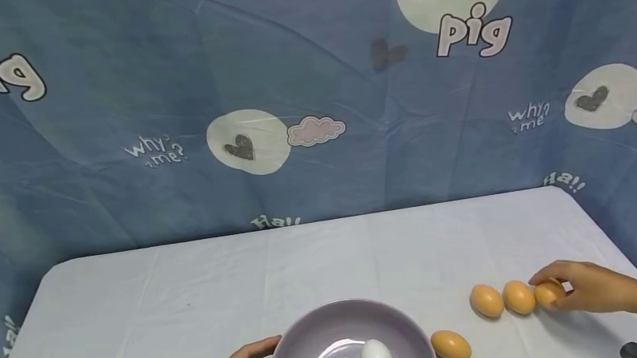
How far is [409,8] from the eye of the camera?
1.726ft

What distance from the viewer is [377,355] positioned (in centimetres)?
48.5

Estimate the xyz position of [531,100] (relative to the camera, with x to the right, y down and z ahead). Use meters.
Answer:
(0.340, -0.140, 0.607)

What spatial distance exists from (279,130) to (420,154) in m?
0.256

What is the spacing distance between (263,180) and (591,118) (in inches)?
23.19

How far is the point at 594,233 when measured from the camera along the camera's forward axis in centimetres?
64.8

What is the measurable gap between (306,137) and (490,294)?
0.394m

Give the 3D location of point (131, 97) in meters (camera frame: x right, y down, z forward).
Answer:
(-0.252, -0.121, 0.567)

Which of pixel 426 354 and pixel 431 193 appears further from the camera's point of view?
pixel 431 193

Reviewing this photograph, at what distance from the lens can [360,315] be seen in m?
0.484

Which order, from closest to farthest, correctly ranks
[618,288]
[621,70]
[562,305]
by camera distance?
[618,288], [562,305], [621,70]

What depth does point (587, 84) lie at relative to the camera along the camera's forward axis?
63.1 centimetres

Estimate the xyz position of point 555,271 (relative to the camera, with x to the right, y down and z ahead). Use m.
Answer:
(0.333, 0.144, 0.506)

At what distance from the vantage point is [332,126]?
625mm

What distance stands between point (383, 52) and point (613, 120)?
16.85 inches

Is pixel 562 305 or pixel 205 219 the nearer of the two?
pixel 562 305

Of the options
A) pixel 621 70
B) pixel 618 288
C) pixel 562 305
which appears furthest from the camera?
pixel 621 70

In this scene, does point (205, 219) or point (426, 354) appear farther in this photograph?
point (205, 219)

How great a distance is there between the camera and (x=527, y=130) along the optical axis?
0.651 meters

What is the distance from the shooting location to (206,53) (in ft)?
1.681

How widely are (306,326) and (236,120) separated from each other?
328 millimetres

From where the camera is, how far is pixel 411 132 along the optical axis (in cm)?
66.1

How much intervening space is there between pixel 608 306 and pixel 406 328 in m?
0.248
